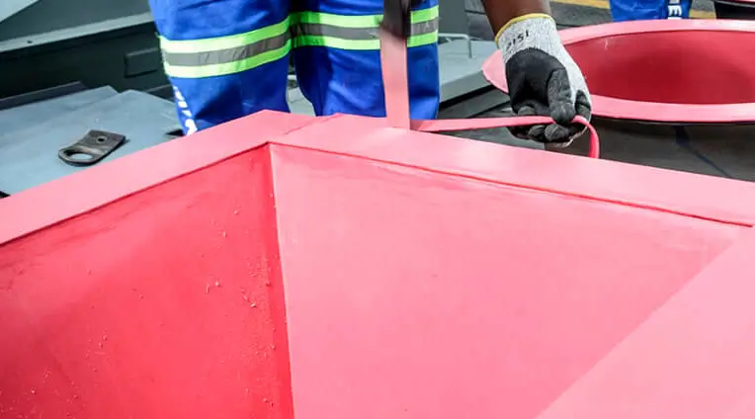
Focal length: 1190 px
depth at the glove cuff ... 1.6 m
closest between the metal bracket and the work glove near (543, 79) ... the work glove
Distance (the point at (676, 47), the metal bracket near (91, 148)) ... 1.2 m
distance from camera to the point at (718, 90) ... 2.3 m
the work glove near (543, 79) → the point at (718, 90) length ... 0.9 m
